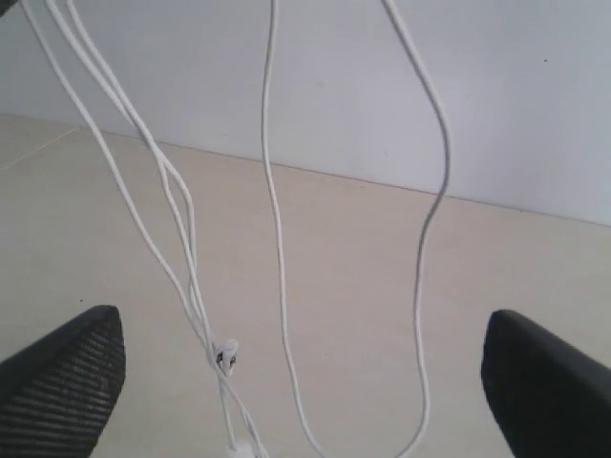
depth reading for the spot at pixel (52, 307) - 48.4 centimetres
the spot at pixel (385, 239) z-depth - 50.3 centimetres
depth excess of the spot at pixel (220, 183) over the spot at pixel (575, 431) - 55.7 centimetres
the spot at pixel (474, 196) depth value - 53.1 centimetres
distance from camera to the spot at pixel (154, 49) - 65.9 centimetres
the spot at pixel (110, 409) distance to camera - 10.7 centimetres
